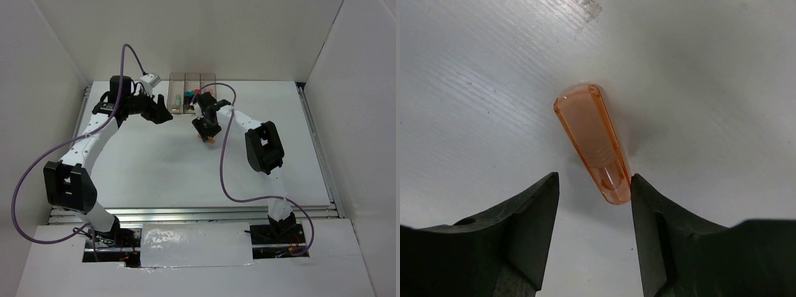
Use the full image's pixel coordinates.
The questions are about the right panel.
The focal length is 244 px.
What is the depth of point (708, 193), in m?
0.174
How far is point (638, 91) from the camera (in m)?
0.139
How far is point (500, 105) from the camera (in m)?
0.145
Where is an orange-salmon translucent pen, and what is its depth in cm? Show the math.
Location: (591, 139)
Opposite edges: (578, 152), (617, 138)
Span in pixels = sqrt((617 - 578)**2 + (152 - 138)**2) = 41 px
Physical span ~ 2.5 cm
Distance from the camera = focal length * physical span / span in pixels = 244 * 2.5 / 41 = 14.9 cm
